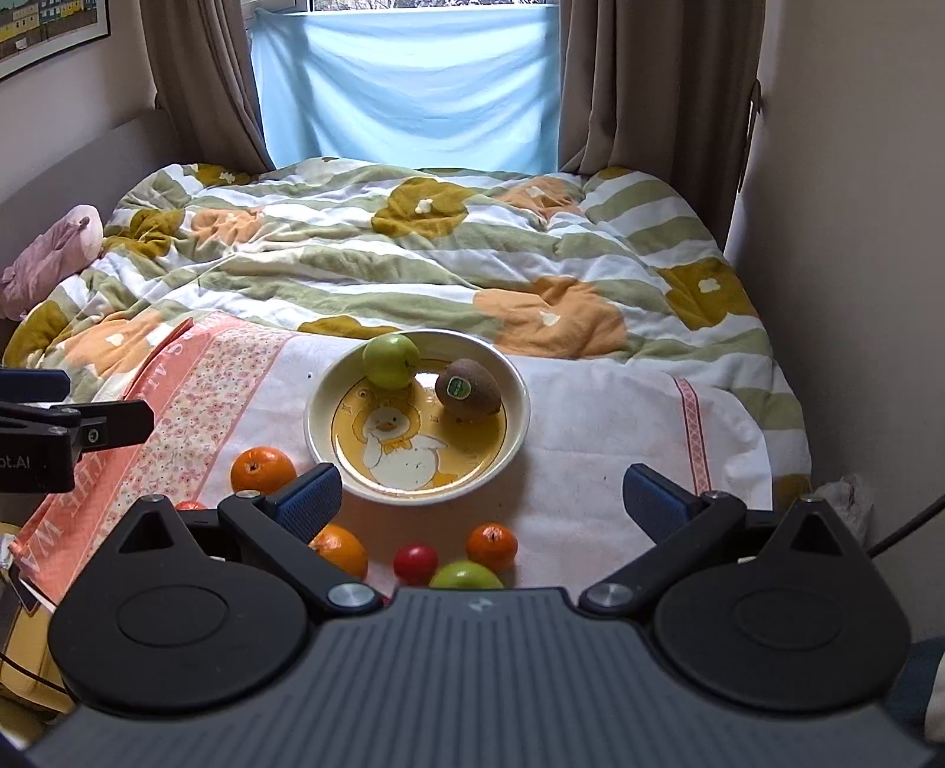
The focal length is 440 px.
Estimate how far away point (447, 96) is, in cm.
134.5
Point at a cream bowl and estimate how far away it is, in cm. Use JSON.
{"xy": [520, 414], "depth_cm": 37.9}
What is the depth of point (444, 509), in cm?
34.5
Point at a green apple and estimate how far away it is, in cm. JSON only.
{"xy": [390, 361], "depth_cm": 40.1}
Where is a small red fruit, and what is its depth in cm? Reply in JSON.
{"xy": [415, 563], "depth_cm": 28.8}
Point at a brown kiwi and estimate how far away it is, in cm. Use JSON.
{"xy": [468, 389], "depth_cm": 38.0}
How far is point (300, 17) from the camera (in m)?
1.14
